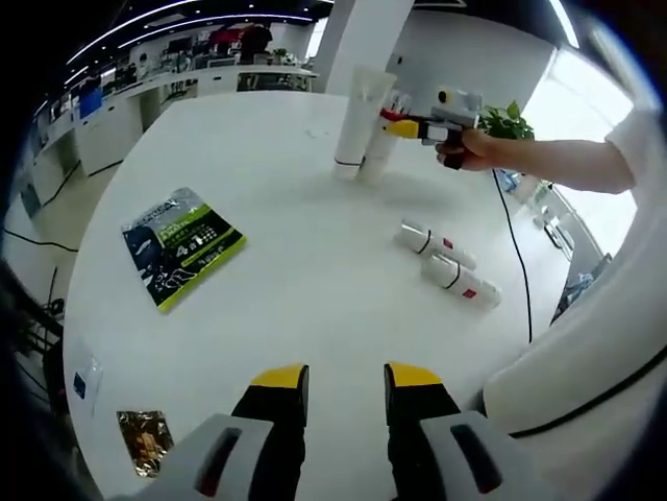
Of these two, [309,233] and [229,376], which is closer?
[229,376]

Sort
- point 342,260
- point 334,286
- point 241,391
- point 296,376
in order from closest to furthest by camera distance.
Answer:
point 296,376 < point 241,391 < point 334,286 < point 342,260

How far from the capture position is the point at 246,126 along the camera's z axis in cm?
40.1

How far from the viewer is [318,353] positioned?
6.82 inches

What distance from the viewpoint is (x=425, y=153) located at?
0.566 m

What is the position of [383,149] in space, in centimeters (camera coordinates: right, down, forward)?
(6.0, -17.5, 30.1)

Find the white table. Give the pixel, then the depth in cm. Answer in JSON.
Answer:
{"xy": [281, 177], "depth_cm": 30.2}

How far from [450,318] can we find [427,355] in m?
0.060

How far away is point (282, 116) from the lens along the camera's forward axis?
0.480 metres

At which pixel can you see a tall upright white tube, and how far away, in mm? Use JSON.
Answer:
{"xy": [360, 114], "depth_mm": 246}

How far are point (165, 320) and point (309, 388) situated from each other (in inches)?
5.57

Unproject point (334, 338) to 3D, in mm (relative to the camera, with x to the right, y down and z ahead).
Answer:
(-8, 65, 185)

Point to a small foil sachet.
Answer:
(144, 436)

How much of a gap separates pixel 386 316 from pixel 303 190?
0.203 metres

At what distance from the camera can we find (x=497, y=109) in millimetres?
725

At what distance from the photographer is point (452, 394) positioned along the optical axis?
17.5 cm

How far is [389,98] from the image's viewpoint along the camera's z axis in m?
0.241

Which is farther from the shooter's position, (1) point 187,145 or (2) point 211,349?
(1) point 187,145

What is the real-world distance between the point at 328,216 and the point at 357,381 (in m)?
0.195

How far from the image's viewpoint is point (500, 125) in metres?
0.630
